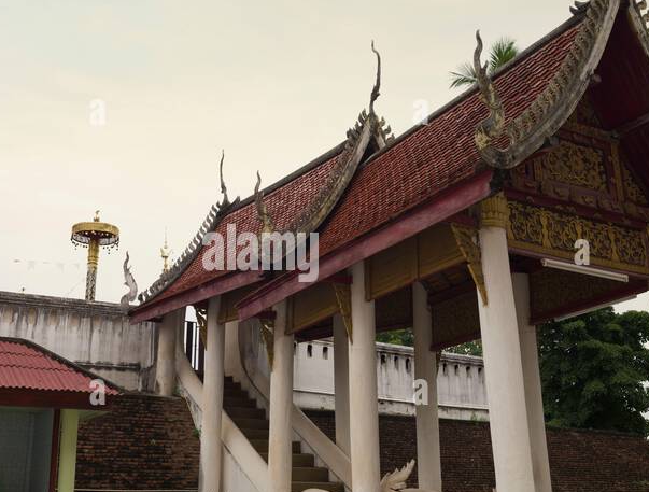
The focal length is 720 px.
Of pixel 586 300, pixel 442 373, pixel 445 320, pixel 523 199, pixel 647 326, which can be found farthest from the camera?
pixel 647 326

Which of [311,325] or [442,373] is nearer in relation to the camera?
[311,325]

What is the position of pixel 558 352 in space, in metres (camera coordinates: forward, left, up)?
(27.07, -8.54, -3.99)

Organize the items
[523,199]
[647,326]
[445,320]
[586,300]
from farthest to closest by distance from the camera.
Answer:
1. [647,326]
2. [445,320]
3. [586,300]
4. [523,199]

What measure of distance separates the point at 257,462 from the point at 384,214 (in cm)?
500

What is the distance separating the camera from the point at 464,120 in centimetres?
974

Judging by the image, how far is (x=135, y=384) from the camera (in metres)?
16.0

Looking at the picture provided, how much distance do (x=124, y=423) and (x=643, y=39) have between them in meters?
10.4

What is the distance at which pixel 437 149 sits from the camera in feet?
31.4

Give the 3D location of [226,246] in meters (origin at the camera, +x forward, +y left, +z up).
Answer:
(14.65, 2.03, -0.01)

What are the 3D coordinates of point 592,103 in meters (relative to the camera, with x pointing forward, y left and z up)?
(9.63, -3.37, 1.77)

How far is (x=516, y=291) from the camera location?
36.1 feet

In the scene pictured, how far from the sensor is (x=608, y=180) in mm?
9497

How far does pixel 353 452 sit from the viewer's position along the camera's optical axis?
9310mm

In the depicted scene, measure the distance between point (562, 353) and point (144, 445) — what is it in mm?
18452

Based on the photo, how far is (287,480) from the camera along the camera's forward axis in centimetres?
1067

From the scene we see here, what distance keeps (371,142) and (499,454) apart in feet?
21.7

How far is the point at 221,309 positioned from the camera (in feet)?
43.6

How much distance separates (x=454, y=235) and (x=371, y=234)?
3.89ft

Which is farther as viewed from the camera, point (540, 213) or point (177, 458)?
point (177, 458)

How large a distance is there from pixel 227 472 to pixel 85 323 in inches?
230

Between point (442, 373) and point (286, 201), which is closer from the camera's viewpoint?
point (286, 201)

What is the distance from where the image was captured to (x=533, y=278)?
11330mm
